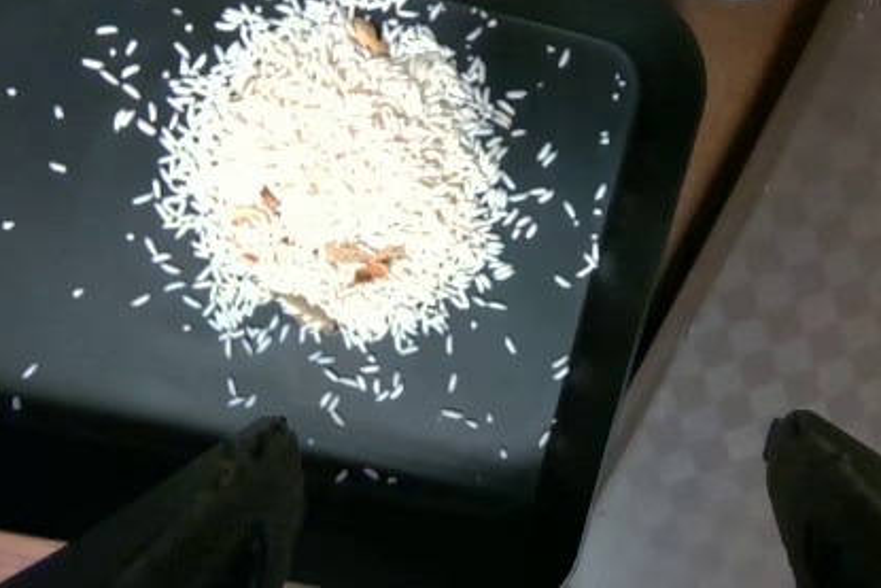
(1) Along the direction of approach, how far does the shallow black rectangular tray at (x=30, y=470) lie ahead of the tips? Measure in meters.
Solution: approximately 0.089m
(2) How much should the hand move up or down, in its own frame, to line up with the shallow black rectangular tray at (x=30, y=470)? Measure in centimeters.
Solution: down: 10.0cm
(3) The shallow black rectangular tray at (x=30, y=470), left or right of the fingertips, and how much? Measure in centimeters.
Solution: left: 16.0cm
